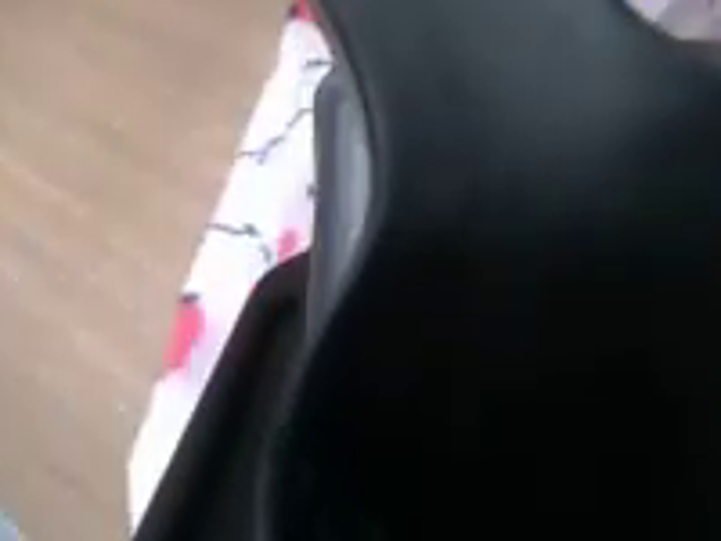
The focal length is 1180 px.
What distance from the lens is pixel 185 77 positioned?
554 millimetres

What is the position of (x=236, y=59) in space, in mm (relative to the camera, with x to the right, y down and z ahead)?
(-55, -95, 543)

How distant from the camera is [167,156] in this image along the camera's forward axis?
54.0 centimetres

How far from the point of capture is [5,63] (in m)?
0.628

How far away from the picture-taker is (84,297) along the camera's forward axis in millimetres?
533

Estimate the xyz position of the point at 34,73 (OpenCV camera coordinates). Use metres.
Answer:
(-0.163, -0.098, 0.611)

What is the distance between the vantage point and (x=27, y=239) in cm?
56.7

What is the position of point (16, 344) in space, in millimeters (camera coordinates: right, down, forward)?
(-156, 34, 544)

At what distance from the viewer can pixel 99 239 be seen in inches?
21.32

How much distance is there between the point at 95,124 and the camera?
1.879ft

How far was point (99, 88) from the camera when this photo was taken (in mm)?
581

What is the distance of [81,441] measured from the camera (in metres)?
0.503
